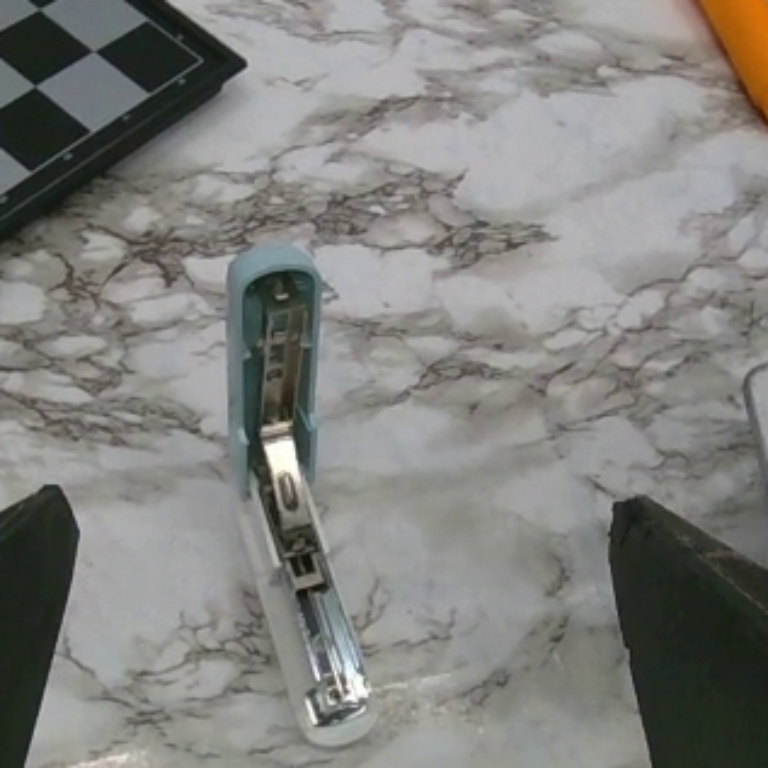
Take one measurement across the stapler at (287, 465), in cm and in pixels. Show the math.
True size: about 17.2 cm
Edge pixels: (260, 249), (322, 744)
Size in pixels = sqrt((322 - 260)^2 + (744 - 249)^2) = 499 px
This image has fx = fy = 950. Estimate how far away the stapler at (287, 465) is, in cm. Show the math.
Depth = focal length * true size / size in pixels = 950 * 17.2 / 499 = 32.7 cm
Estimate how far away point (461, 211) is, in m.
0.473
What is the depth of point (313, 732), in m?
0.332
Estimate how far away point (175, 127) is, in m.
0.458
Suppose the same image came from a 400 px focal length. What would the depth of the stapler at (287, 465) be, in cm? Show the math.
Depth = focal length * true size / size in pixels = 400 * 17.2 / 499 = 13.8 cm
